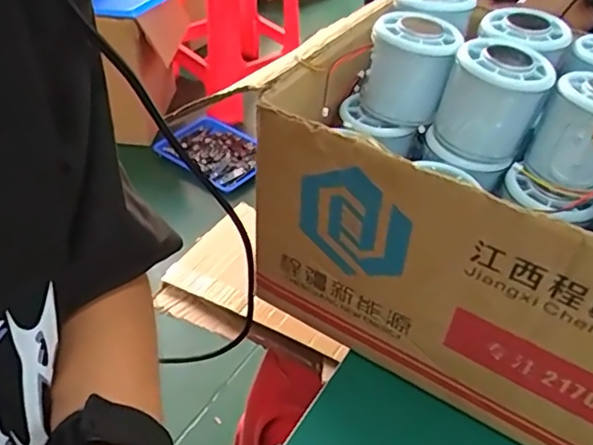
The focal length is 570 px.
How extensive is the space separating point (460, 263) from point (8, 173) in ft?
0.721

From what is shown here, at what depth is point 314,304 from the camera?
39.9cm

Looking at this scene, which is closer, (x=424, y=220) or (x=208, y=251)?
(x=424, y=220)

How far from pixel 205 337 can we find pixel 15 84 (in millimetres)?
515

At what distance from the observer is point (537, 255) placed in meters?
0.272

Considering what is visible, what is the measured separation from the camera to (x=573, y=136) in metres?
0.330

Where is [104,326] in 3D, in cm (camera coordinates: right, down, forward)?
(-10.6, 5.7, 31.6)

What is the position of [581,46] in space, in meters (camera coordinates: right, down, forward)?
(0.188, -0.116, 0.381)

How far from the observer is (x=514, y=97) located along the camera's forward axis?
13.03 inches

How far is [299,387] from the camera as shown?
0.709 m

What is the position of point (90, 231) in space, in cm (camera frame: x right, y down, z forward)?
(-10.4, 0.5, 28.8)

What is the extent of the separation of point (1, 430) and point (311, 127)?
224 millimetres

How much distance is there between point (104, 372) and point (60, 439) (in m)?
0.047

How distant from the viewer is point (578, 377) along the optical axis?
301 millimetres

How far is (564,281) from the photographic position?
0.273 metres

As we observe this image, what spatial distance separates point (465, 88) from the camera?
35.1cm

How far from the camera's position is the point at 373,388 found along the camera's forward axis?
41.1 centimetres

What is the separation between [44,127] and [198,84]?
182.3 cm

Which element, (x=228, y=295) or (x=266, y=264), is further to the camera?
(x=228, y=295)

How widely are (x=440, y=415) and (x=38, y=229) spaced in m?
0.281

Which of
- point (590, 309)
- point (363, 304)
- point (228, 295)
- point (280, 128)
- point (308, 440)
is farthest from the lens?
point (228, 295)

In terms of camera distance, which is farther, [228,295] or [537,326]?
[228,295]

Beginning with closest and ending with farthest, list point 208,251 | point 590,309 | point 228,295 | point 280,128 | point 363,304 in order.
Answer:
point 590,309 < point 280,128 < point 363,304 < point 228,295 < point 208,251
